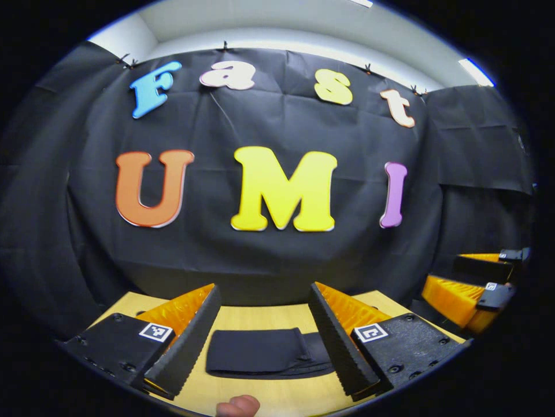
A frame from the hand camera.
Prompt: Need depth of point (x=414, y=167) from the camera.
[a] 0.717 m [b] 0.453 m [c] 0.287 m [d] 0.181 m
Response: [a]

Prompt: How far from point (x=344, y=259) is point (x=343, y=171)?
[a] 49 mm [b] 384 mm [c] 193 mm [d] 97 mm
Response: [b]

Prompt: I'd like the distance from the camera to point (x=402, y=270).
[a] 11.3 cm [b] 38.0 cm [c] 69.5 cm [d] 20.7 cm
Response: [c]

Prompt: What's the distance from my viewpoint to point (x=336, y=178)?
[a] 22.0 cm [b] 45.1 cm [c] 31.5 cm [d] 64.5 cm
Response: [d]

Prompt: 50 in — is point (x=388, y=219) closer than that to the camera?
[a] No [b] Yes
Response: [b]

